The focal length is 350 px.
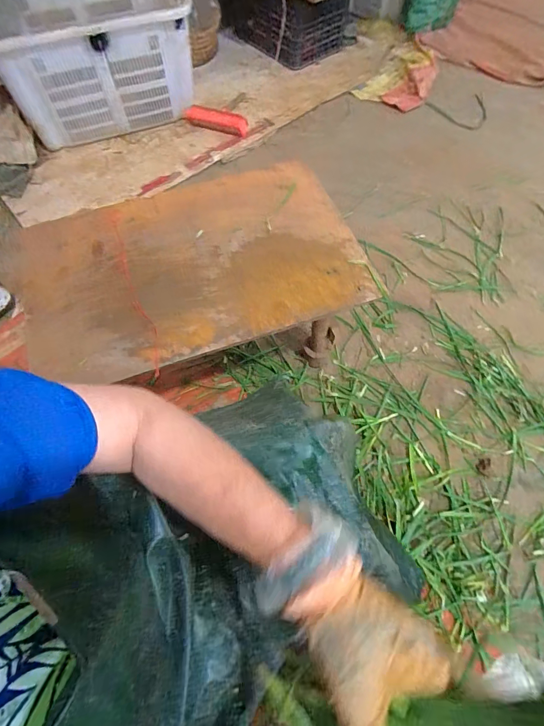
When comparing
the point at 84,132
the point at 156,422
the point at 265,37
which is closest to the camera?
the point at 156,422

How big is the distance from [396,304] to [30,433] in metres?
0.976

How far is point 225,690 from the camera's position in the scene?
1.199 ft

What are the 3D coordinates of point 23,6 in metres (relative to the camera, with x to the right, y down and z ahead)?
(-0.826, -1.186, 1.091)

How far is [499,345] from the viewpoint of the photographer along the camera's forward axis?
988mm

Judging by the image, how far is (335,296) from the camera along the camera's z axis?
63.3 cm

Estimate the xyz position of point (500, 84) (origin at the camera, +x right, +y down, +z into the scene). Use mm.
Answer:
(1011, -1242, 1547)

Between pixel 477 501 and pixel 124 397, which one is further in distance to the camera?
pixel 477 501

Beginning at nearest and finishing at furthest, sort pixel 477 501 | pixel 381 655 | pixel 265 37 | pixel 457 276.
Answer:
pixel 381 655, pixel 477 501, pixel 457 276, pixel 265 37

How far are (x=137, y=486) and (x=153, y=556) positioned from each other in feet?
0.225

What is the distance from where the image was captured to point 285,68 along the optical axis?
1.560 m

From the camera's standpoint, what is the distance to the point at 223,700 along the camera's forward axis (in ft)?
1.199

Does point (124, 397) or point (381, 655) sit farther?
point (124, 397)

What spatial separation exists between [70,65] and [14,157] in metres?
0.358

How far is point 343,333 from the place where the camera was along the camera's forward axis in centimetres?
98.7

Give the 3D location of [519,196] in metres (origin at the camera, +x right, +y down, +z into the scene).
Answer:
(0.865, -0.585, 1.241)

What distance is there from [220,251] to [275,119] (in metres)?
1.081

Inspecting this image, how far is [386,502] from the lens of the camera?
2.648ft

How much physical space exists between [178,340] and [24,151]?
1.148 m

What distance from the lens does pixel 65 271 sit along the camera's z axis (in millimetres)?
653

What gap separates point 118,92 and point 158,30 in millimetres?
237

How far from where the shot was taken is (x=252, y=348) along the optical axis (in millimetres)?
947

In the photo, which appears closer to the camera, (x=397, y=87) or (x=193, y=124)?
(x=193, y=124)
